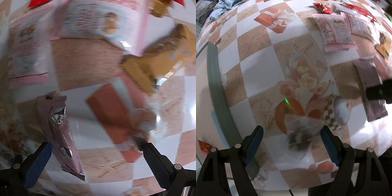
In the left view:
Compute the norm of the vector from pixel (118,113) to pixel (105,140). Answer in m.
About 0.039 m apart.
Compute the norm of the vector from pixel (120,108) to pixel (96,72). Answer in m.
About 0.045 m apart.
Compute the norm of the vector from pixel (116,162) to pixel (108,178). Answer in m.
About 0.045 m apart.
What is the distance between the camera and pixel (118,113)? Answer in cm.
Estimated at 11.7 cm.
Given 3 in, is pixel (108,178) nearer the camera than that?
no
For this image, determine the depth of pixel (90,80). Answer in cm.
Maybe 10.9 cm.
